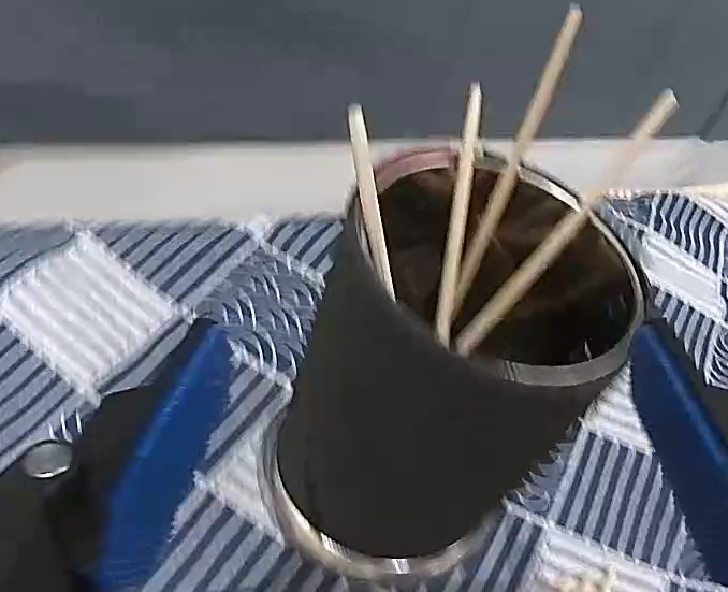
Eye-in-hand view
What's the distance to the spot at (x=645, y=550) from the camera position?
About 0.317 m from the camera.
Give me the range from the camera to the spot at (x=369, y=437).
I'd say 0.213 m.
Looking at this photo, is the spot at (x=635, y=90) or the black cup at (x=430, y=405) farther from where the picture was taken?
The spot at (x=635, y=90) lies farther out.
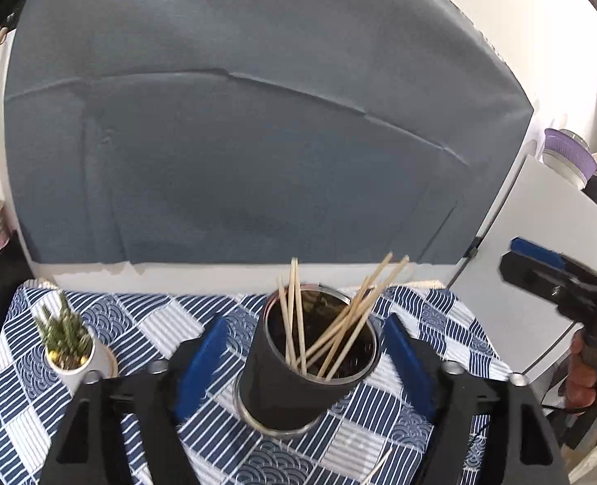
What's the distance to the grey backdrop at (x=243, y=149) from the camera position?
About 0.323 m from the camera.
Give me the range from the camera to the blue checked tablecloth at (x=386, y=444).
I'd say 0.245 m.
Looking at this photo, is the spot at (x=114, y=319) or the spot at (x=266, y=350) farther from where the picture was taken?
The spot at (x=114, y=319) lies farther out.
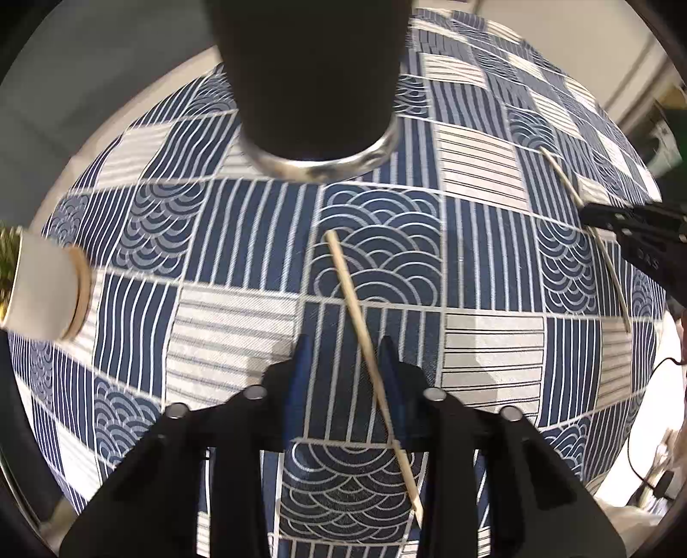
What's the distance to the spot at (x=403, y=313) from the camera position?
About 0.133 m from the camera.
Give me the range from the camera to the tall black cup at (x=314, y=73).
I'd say 0.086 m.
Looking at this photo, is the spot at (x=299, y=56) or the spot at (x=405, y=316) farther from where the picture was taken?
The spot at (x=405, y=316) lies farther out.
